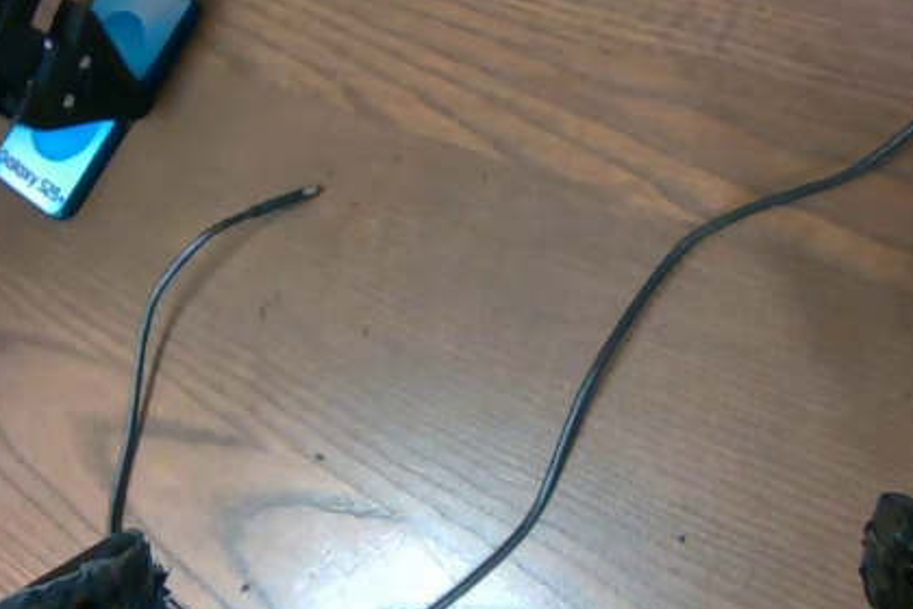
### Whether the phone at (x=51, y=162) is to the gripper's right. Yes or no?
No.

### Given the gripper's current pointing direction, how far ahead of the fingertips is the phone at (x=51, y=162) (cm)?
34 cm.

